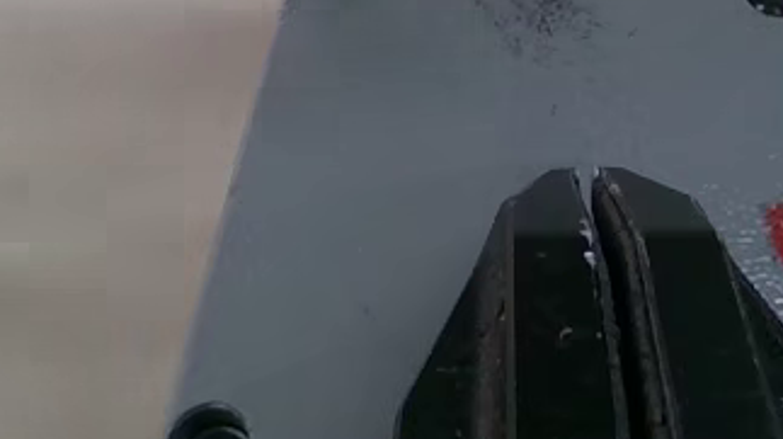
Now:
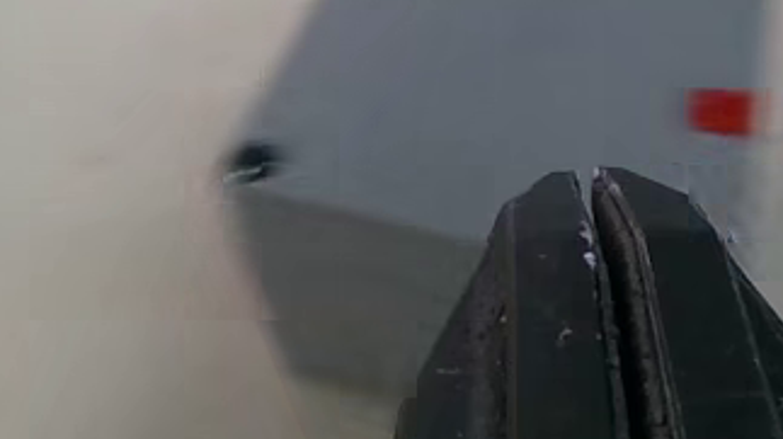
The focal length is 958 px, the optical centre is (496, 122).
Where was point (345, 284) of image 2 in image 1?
out of view
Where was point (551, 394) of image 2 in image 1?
on the gripper
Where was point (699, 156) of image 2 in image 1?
out of view
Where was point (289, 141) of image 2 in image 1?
[242, 403]
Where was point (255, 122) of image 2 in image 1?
[185, 379]
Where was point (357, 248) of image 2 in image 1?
out of view
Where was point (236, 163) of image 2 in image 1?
out of view
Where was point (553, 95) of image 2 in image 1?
hidden
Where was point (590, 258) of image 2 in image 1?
on the gripper
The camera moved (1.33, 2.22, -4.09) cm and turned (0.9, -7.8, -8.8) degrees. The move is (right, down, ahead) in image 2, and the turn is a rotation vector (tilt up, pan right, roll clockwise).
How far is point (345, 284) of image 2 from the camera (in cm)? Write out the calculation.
Match in image 1: out of view, so can't triangulate
Estimated depth ≈ 14.0 cm
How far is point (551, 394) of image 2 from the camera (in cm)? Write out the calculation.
Match in image 1: it moves with the camera, so can't triangulate
Estimated depth ≈ 6.3 cm
